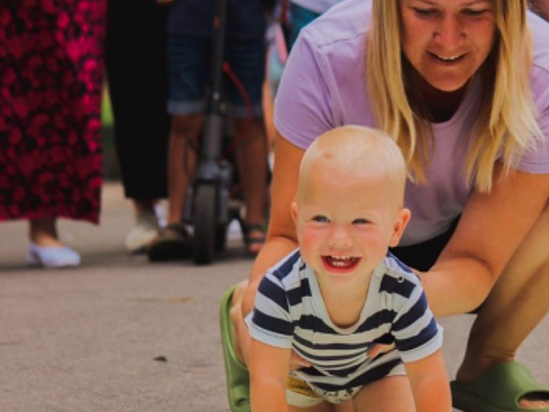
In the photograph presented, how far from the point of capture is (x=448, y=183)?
5907 millimetres

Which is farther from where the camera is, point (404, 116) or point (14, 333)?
point (14, 333)

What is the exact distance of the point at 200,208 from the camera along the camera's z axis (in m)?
10.7

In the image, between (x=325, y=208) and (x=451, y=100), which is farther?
(x=451, y=100)

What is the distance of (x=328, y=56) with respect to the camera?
18.8 ft

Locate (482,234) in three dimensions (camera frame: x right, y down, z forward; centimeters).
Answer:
(42, 6, 579)

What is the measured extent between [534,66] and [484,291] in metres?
0.47

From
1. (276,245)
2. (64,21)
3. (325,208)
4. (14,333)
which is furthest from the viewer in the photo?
(64,21)

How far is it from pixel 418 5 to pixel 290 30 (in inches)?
226

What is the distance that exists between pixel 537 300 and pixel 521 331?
3.1 inches

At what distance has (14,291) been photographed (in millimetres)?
9709

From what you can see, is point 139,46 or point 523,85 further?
point 139,46

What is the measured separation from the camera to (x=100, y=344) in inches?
310

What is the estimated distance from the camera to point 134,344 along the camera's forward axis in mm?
7858

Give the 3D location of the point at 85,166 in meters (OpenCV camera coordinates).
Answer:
(-0.72, -0.15, 10.92)

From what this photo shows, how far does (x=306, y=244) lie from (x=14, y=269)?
615 cm

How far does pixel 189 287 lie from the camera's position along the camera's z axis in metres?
9.76

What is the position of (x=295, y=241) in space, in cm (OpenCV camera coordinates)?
(4, 7, 582)

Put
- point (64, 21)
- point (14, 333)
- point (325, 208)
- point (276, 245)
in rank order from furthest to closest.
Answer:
1. point (64, 21)
2. point (14, 333)
3. point (276, 245)
4. point (325, 208)

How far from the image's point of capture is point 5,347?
25.7 ft

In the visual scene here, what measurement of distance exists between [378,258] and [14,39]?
19.6 ft

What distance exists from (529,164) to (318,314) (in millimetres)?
887

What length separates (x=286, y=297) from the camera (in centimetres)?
504
